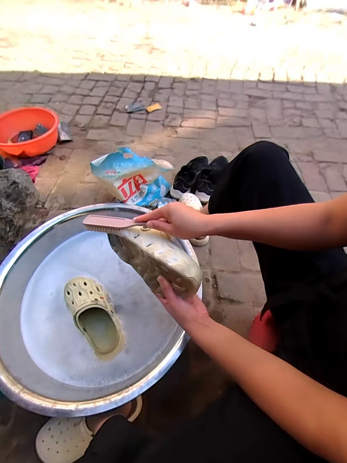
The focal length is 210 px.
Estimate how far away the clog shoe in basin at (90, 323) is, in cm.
64.0
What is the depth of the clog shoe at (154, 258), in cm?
46.2
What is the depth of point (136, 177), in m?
0.812
